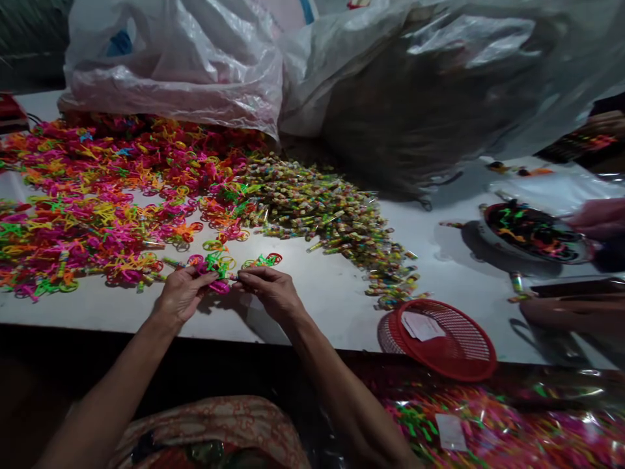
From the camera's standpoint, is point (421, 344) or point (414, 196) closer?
point (421, 344)

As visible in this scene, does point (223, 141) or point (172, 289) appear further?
point (223, 141)

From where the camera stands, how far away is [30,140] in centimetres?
32.7

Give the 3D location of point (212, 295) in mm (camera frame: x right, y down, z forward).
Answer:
(-168, 145, 331)

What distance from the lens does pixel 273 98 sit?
484 millimetres

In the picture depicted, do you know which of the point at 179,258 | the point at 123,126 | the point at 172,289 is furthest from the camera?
the point at 123,126

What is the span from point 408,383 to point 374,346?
8.79 inches

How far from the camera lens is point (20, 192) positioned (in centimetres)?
26.1

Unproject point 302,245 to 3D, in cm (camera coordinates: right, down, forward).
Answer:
(-2.6, 3.2, 48.4)

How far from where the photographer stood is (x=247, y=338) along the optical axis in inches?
12.58

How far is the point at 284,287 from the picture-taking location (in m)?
0.322

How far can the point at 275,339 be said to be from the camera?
13.45 inches

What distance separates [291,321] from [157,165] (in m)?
0.565

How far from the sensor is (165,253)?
33.7 centimetres

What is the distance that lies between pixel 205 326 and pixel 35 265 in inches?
13.68

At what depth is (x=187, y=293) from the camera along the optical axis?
23.4 centimetres

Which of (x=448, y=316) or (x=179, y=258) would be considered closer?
(x=179, y=258)

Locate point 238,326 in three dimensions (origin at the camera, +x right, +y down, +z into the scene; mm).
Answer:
(-116, 203, 323)

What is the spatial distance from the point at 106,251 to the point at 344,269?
1.549 feet

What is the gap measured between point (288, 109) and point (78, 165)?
589 millimetres

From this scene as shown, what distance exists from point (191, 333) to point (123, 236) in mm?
253

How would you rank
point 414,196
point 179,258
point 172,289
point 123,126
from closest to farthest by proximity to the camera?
point 172,289
point 179,258
point 123,126
point 414,196

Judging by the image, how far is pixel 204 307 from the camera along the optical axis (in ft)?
1.031
